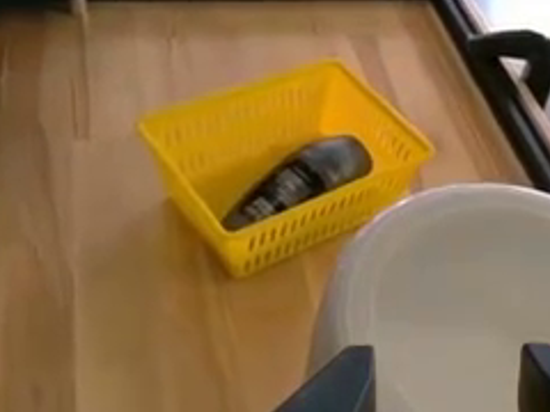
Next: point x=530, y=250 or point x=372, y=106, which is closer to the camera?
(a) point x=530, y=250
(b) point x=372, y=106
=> (a)
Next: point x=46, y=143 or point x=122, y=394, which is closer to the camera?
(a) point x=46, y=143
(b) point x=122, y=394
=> (b)
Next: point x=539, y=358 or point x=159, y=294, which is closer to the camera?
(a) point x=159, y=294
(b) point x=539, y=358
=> (b)
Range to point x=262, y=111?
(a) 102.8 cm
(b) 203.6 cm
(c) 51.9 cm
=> (c)
